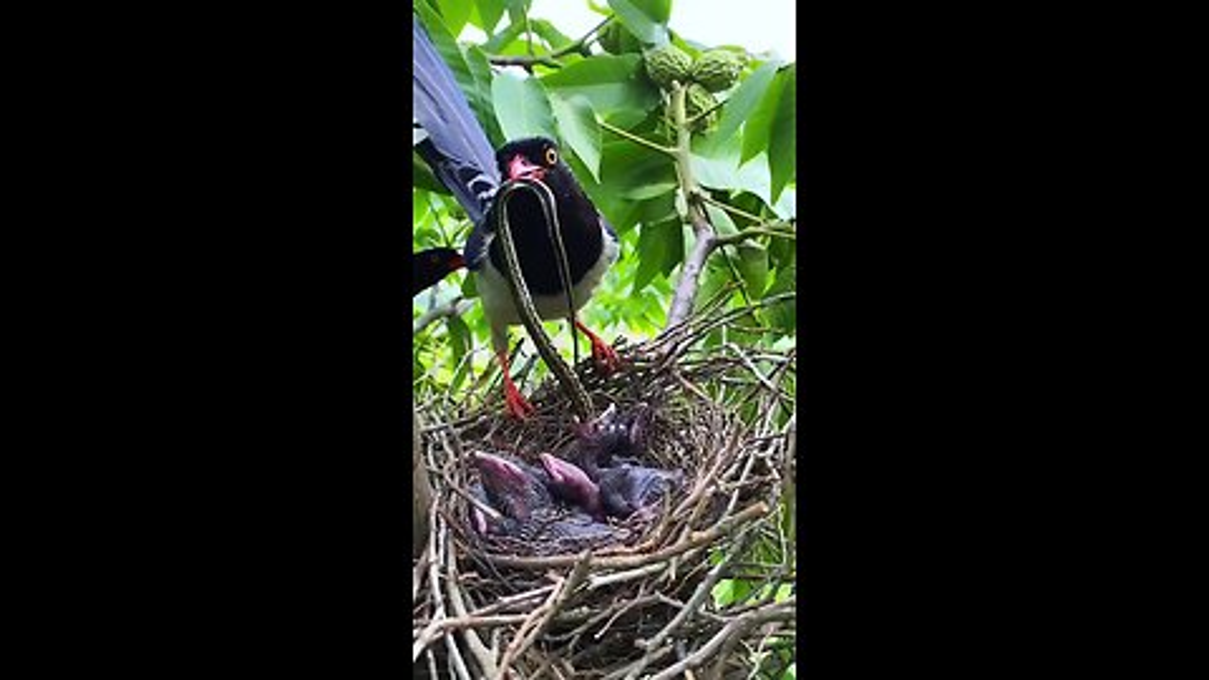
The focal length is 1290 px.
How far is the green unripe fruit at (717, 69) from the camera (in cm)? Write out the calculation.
Opposite edges: (690, 70), (743, 70)
Actual span ≈ 3.2 cm
Span in the image = 743 - 690 = 53 px
Distance from the camera = focal length × actual span / span in the image = 1290 × 3.2 / 53 = 77.9 cm
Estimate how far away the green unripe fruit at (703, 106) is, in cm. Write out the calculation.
Opposite edges: (699, 85), (700, 133)
Actual span ≈ 3.0 cm
Span in the image = √((700 - 699)² + (133 - 85)²) = 48 px
Distance from the camera = focal length × actual span / span in the image = 1290 × 3.0 / 48 = 80.6 cm
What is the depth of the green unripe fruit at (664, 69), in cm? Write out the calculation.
Opposite edges: (642, 66), (691, 66)
Actual span ≈ 3.0 cm
Span in the image = 691 - 642 = 49 px
Distance from the camera = focal length × actual span / span in the image = 1290 × 3.0 / 49 = 79.0 cm
